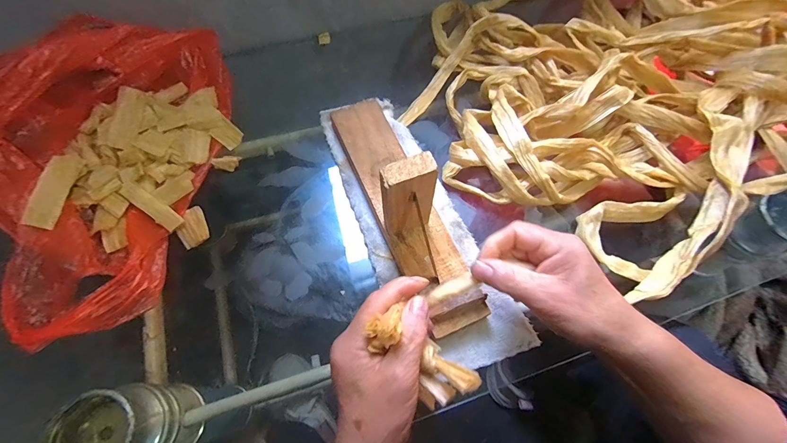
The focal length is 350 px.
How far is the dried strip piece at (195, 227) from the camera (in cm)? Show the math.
Edges: (185, 211), (203, 242)
Real size ~ 3.7 cm
Apparent size = sqrt((203 - 185)**2 + (242 - 211)**2) = 36 px
Distance from the camera = focal length * real size / apparent size = 350 * 3.7 / 36 = 36.0 cm
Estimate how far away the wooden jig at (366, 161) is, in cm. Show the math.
Edges: (344, 107), (465, 327)
Real size ~ 23.5 cm
Apparent size = sqrt((465 - 344)**2 + (327 - 107)**2) = 251 px
Distance from the camera = focal length * real size / apparent size = 350 * 23.5 / 251 = 32.8 cm
